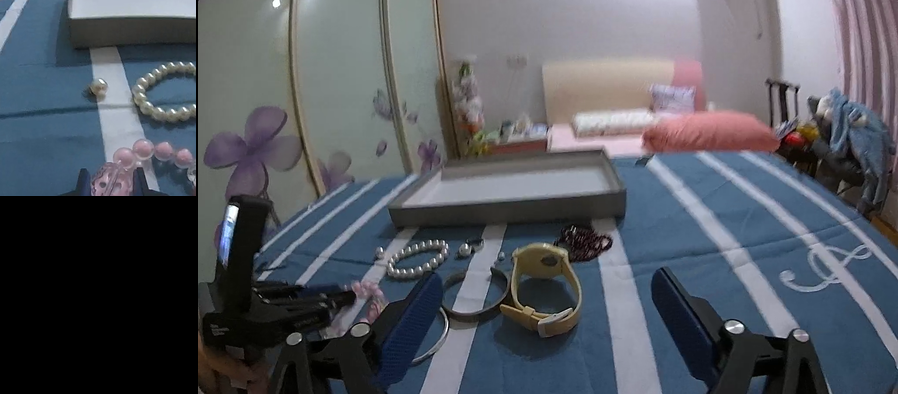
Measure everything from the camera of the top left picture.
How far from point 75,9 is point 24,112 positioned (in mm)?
206

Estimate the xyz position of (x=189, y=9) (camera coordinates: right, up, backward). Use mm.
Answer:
(140, 141, -320)

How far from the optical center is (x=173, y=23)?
21.8 cm

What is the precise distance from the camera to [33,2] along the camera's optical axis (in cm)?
36.8

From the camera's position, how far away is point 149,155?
5.27 inches

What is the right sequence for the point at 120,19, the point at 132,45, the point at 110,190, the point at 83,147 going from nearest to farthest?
the point at 110,190, the point at 83,147, the point at 120,19, the point at 132,45

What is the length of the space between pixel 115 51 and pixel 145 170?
0.13 m

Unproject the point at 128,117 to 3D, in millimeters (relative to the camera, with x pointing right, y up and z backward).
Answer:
(22, -14, -163)

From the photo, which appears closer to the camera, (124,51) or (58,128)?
(58,128)

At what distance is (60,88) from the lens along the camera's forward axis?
19.1 cm

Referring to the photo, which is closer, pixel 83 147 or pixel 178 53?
pixel 83 147

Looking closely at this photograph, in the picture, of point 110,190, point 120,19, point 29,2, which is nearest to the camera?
point 110,190

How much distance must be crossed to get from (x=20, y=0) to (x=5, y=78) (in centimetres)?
25.3

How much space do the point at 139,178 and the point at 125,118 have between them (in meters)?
0.06

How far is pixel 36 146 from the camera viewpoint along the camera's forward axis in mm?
148

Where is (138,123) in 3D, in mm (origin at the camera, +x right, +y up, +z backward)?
(28, -18, -159)

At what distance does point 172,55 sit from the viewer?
22.2 centimetres

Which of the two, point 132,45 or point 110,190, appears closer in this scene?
point 110,190

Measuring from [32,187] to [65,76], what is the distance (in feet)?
0.34

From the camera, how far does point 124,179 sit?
4.71 inches

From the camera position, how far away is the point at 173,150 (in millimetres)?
140

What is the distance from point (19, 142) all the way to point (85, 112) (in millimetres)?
53

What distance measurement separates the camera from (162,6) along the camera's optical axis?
1.060 feet
